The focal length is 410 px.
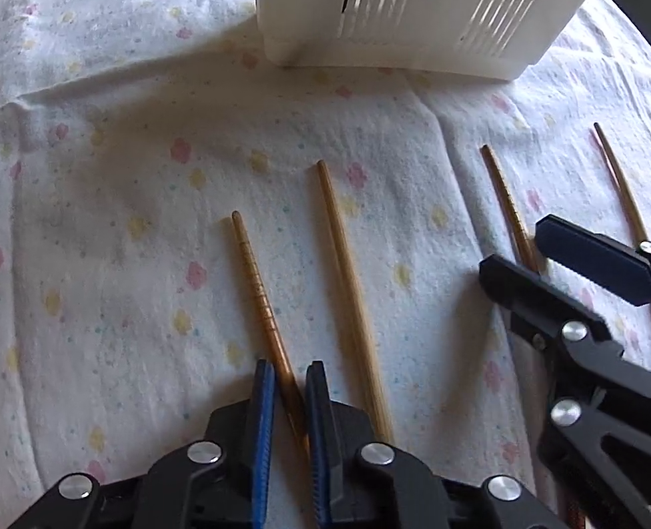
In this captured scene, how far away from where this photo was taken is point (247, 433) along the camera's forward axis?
0.279ft

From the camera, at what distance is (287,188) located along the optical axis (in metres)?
0.146

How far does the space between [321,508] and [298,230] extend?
0.095 m

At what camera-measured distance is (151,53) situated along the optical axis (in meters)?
0.158

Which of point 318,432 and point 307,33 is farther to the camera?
point 307,33

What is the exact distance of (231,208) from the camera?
0.141 meters

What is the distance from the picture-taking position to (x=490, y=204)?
15.6 centimetres

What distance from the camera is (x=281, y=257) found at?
0.139 metres

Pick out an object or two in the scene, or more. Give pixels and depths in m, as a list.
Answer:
- ridged brown chopstick [258, 292]: 0.134 m
- pale chopstick [348, 272]: 0.140 m
- flowered tablecloth [58, 252]: 0.127 m

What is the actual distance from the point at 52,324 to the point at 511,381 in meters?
0.168

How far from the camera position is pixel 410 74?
171 millimetres

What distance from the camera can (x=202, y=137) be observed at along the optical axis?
148 mm

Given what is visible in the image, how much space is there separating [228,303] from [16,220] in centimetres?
9.5

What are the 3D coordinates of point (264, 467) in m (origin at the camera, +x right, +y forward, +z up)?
(-0.012, 0.078, -0.042)

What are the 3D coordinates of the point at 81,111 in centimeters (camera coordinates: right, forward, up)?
(-10.3, 14.5, 6.7)

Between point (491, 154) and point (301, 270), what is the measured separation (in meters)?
0.097

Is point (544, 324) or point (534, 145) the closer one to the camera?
point (544, 324)

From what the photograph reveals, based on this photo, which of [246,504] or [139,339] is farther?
[139,339]
